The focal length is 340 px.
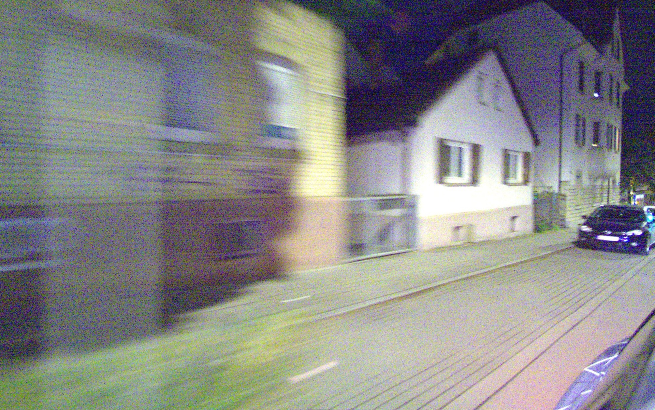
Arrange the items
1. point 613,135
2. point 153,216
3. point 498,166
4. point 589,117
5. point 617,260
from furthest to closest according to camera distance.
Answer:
point 613,135 → point 589,117 → point 498,166 → point 617,260 → point 153,216

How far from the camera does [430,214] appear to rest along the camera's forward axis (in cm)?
959

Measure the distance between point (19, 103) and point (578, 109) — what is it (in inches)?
935

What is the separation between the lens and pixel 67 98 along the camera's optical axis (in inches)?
165

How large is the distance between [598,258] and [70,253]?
453 inches

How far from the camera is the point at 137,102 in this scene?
4710 millimetres

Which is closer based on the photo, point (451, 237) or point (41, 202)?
point (41, 202)

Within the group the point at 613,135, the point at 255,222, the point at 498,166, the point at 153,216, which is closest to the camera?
the point at 153,216

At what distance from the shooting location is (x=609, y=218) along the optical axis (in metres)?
10.9

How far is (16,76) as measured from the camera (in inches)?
153

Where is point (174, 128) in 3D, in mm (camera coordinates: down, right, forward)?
(-1036, -2209, 5033)

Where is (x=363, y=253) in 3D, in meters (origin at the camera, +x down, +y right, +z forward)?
(1.27, 1.02, 8.50)

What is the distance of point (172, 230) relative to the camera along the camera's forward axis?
498 centimetres

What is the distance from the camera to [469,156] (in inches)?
436

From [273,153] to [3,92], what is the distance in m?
3.52

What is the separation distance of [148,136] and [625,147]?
3728 centimetres

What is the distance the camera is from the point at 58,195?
419cm

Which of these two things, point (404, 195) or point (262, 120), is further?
point (404, 195)

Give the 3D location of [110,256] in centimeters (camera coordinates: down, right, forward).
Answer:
(70, -283, 450)

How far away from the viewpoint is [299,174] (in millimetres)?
6494

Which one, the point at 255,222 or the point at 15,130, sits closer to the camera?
the point at 15,130

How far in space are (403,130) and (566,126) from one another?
14.7m

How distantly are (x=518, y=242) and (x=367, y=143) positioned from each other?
6113mm
